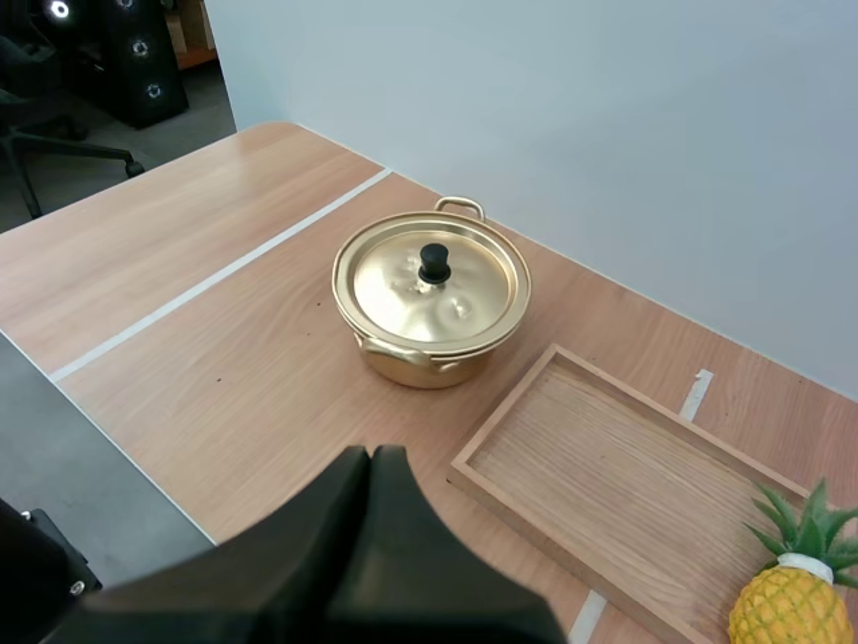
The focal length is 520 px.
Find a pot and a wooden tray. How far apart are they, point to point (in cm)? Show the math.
Pot: pixel (432, 299), depth ≈ 42.8 cm
Wooden tray: pixel (632, 478), depth ≈ 40.8 cm
Offset in the image plane ≈ 21.2 cm
Depth offset = 42.8 − 40.8 = 2.0 cm
Distance = √(offset in the image plane² + depth offset²) = √(21.2² + 2.0²) = 21.3 cm
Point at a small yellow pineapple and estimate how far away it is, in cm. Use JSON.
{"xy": [790, 607], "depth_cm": 29.9}
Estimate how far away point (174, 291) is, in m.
0.515
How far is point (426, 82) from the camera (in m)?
0.577
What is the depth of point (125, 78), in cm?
188.1
